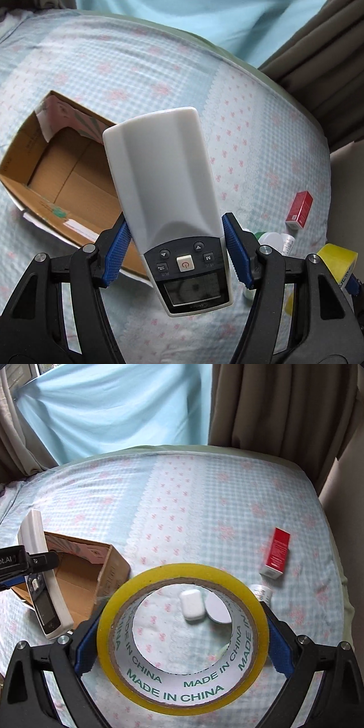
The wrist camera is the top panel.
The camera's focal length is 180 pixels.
<question>Would you say the white remote control near [164, 178] lies more than 6.3 cm from where the camera is?</question>
<answer>yes</answer>
<question>please estimate depth for the open cardboard box near [63, 178]</question>
<answer>28.4 cm</answer>
<question>I need to know if the spot at pixel [63, 79] is closer than 21 cm to the camera.</question>
<answer>no</answer>
<question>Can you tell how far the spot at pixel [181, 183] is from the camera?</question>
<answer>10.4 cm</answer>
<question>The spot at pixel [255, 47] vs the spot at pixel [100, 143]: is the first one nearer the camera?</question>
<answer>no</answer>
<question>Tell me the distance between the open cardboard box near [63, 178] and the white remote control near [164, 178].</question>
<answer>28.1 cm</answer>
